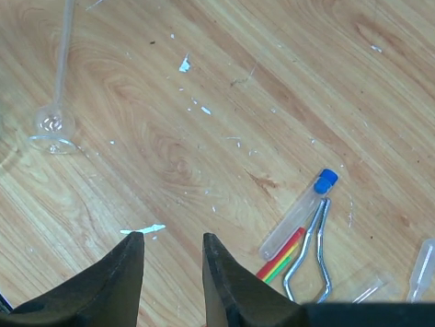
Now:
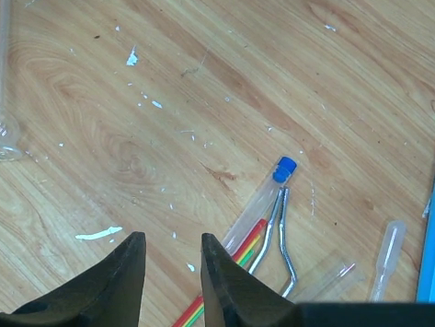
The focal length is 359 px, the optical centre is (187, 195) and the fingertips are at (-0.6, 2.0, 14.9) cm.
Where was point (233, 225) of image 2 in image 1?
[272, 232]
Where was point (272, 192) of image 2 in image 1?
[313, 202]
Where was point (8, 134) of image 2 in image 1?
[63, 128]
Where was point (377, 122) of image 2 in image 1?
[417, 142]
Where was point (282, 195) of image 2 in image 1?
[323, 206]
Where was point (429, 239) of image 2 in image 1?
out of view
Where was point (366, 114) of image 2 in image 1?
[407, 134]
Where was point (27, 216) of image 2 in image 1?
[75, 208]
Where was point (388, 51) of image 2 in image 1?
[432, 74]
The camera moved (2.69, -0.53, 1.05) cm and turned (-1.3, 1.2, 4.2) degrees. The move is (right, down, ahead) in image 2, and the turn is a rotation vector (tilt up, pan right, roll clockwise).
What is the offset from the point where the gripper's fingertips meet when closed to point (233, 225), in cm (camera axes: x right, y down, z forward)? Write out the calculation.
In image 1: (272, 232)
Lens distortion: small
With the camera's turn undone = (272, 232) rotated by (1.3, -1.2, -4.2) degrees = (266, 218)
Parallax in x = 266 − 233 = 33 px
Pixels from centre = 266 − 187 = 79 px
Depth = (focal length × move right − pixels from centre × move ahead) ÷ parallax = (359 × 2.69 − 79 × 1.05) ÷ 33 = (965.71 − 82.95) ÷ 33 = 882.76 ÷ 33 = 26.8 cm
Right of the camera = (x − centre x) × depth ÷ focal length = (233 − 187) × 26.8 ÷ 359 = 3.4 cm
Down from the camera = (y − centre y) × depth ÷ focal length = (225 − 195) × 26.8 ÷ 359 = 2.2 cm
From the fingertips = (right, down, depth) − fingertips = (3.4, 2.2, 26.8) − (-0.6, 2.0, 14.9) = (4.0, 0.2, 11.9) cm
Between the fingers? no
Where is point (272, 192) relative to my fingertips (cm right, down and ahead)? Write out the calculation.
In image 1: (313, 202)
Lens distortion: small
With the camera's turn undone = (313, 202) rotated by (1.3, -1.2, -4.2) degrees = (305, 185)
Parallax in x = 305 − 272 = 33 px
Pixels from centre = 305 − 187 = 118 px
Depth = (focal length × move right − pixels from centre × move ahead) ÷ parallax = (359 × 2.69 − 118 × 1.05) ÷ 33 = (965.71 − 123.9) ÷ 33 = 841.81 ÷ 33 = 25.5 cm
Right of the camera = (x − centre x) × depth ÷ focal length = (272 − 187) × 25.5 ÷ 359 = 6.0 cm
Down from the camera = (y − centre y) × depth ÷ focal length = (192 − 195) × 25.5 ÷ 359 = -0.2 cm
From the fingertips = (right, down, depth) − fingertips = (6.0, -0.2, 25.5) − (-0.6, 2.0, 14.9) = (6.6, -2.2, 10.6) cm
Between the fingers? no
